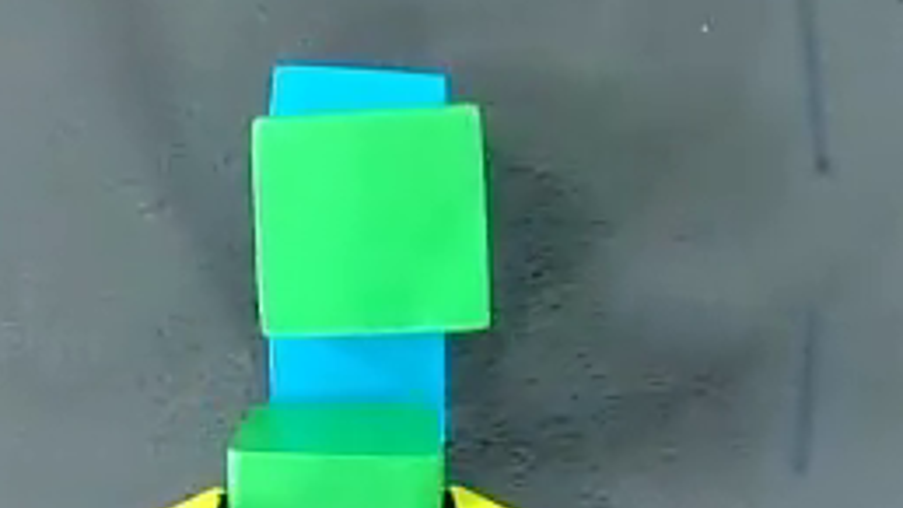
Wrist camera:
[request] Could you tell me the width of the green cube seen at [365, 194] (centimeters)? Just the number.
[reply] 2.9
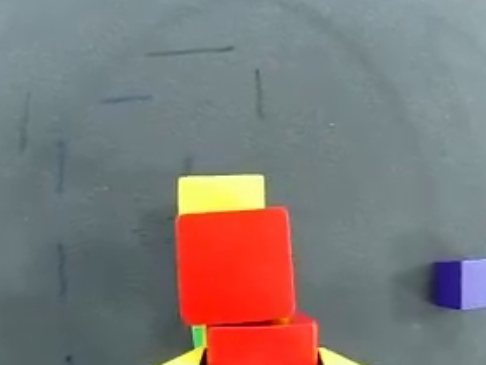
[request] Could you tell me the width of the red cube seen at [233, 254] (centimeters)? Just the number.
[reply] 3.1
